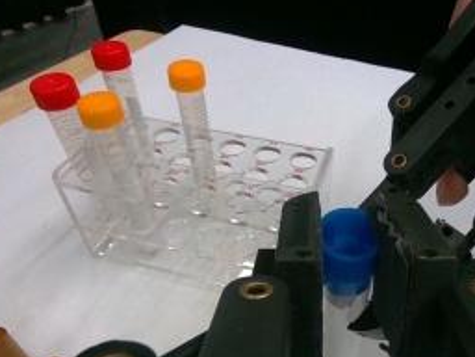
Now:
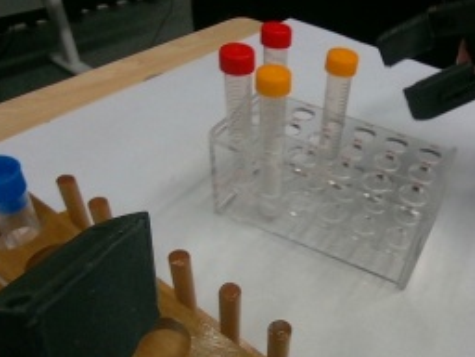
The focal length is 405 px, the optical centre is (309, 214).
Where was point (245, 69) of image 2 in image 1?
[69, 101]
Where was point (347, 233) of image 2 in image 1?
[230, 258]
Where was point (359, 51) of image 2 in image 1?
[256, 50]
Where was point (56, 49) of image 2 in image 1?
out of view
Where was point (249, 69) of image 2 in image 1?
[73, 101]
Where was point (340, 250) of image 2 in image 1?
[229, 275]
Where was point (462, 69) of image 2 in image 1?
moved
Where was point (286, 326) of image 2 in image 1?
out of view
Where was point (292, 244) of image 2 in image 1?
[179, 277]
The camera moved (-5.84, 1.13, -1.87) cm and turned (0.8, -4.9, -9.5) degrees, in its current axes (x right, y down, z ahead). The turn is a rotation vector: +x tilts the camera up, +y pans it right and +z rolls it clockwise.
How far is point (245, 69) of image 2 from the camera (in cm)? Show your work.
Same point in image 1: (69, 101)
Lens distortion: small
With the camera's turn undone = (69, 101) rotated by (-0.8, 4.9, 9.5) degrees = (134, 78)
Parallax in x = 134 - 245 = -111 px
Pixels from centre = 134 - 309 = -175 px
Depth = (focal length · move right - pixels from centre · move ahead) / parallax = (405 · (-5.84) - (-175) · (-1.87)) / (-111) = (-2365.2 - 327.25) / (-111) = -2692.45 / (-111) = 24.3 cm
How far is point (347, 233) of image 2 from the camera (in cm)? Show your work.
Same point in image 1: (230, 258)
Lens distortion: small
With the camera's turn undone = (230, 258) rotated by (-0.8, 4.9, 9.5) degrees = (259, 252)
Parallax in x = 259 - 347 = -88 px
Pixels from centre = 259 - 309 = -50 px
Depth = (focal length · move right - pixels from centre · move ahead) / parallax = (405 · (-5.84) - (-50) · (-1.87)) / (-88) = (-2365.2 - 93.5) / (-88) = -2458.7 / (-88) = 27.9 cm
